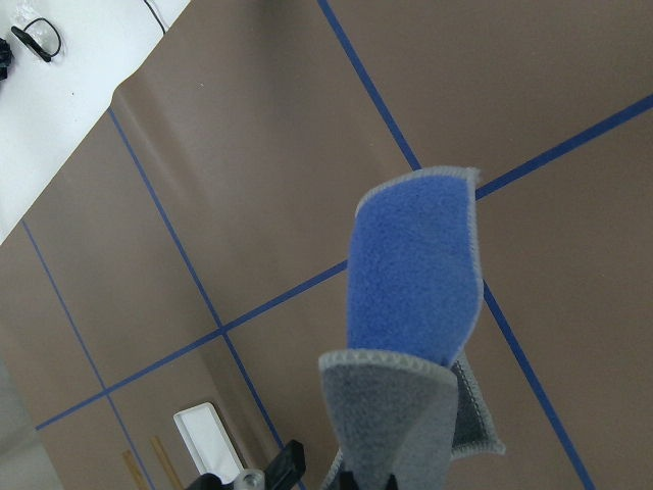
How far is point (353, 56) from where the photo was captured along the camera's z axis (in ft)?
1.70

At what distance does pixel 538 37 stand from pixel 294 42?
26.7 centimetres

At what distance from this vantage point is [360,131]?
0.53 m

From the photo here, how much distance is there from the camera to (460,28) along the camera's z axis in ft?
1.49

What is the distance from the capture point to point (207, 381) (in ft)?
2.55

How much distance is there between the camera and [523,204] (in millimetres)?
459

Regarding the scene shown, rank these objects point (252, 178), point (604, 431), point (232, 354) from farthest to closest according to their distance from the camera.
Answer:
point (232, 354), point (252, 178), point (604, 431)

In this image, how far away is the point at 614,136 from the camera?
1.337ft

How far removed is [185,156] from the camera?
688mm

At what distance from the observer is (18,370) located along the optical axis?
3.792ft

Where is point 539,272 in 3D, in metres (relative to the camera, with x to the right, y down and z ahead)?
(0.208, 0.028, 0.465)

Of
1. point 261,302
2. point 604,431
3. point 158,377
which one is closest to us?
point 604,431

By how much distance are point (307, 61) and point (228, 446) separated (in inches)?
24.08

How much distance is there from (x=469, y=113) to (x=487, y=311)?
206mm

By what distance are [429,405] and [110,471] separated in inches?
42.11

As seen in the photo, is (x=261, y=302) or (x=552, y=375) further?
(x=261, y=302)

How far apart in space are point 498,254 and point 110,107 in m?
0.63

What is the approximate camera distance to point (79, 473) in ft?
3.63

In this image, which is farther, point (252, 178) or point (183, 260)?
point (183, 260)

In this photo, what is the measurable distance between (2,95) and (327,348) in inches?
40.35

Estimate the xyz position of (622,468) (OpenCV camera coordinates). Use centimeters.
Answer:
(29.2, 22.2, 46.3)

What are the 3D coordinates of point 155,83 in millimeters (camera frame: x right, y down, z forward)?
(-250, -233, 685)
